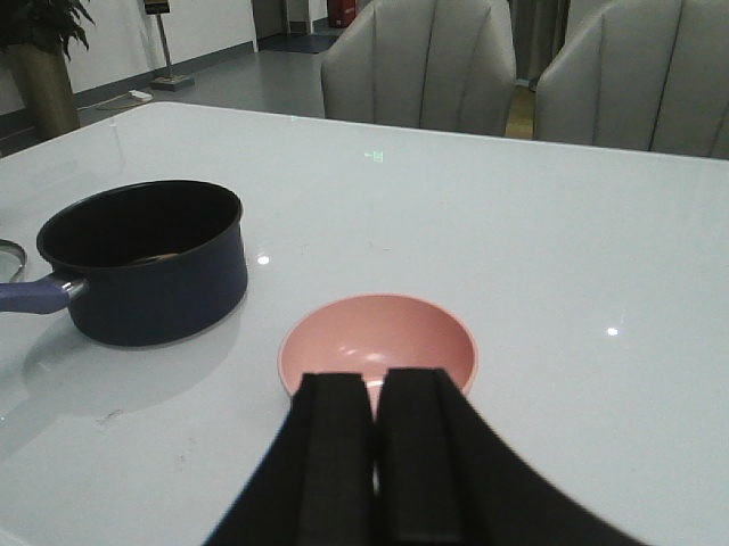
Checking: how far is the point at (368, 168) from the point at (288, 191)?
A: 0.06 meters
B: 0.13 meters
B
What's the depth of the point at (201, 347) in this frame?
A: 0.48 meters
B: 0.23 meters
A
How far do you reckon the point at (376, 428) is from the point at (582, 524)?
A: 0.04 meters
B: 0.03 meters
A
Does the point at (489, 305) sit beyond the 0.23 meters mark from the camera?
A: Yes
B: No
A
